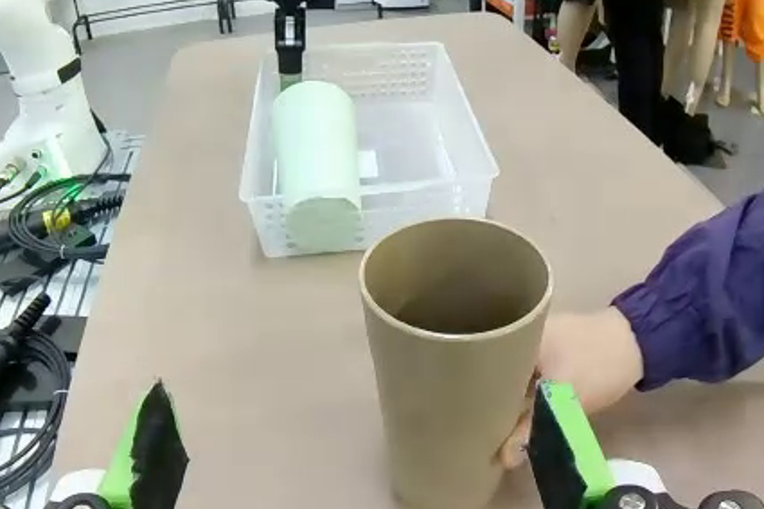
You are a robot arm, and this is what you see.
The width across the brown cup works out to 7.4 centimeters.
